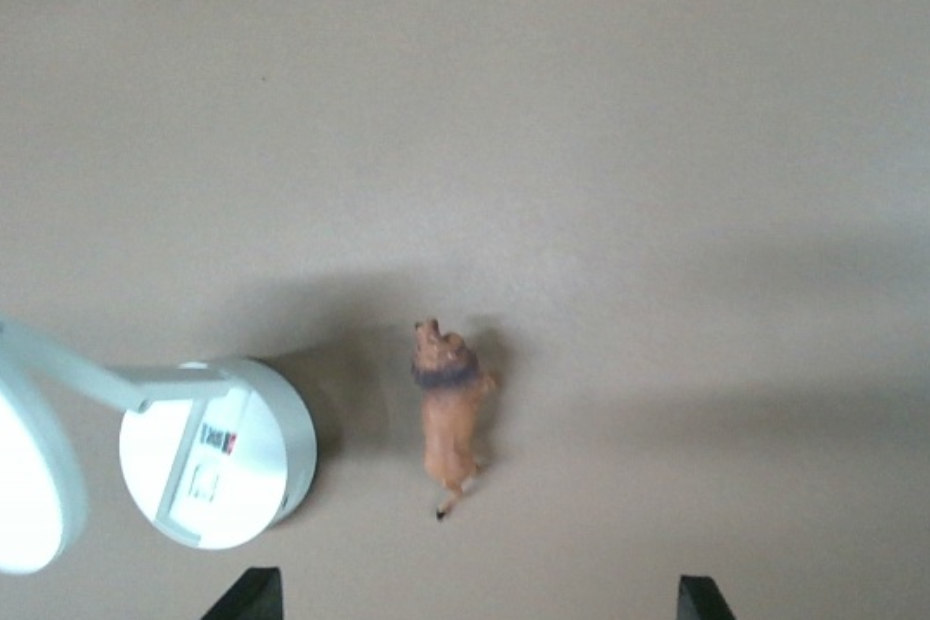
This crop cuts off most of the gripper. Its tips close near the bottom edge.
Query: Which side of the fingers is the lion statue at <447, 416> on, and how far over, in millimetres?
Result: 30 millimetres left.
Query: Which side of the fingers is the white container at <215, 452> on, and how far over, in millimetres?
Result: 184 millimetres left.
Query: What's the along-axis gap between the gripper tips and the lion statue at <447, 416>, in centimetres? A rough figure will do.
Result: 19 centimetres.
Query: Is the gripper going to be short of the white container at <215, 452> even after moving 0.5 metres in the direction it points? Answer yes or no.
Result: No.
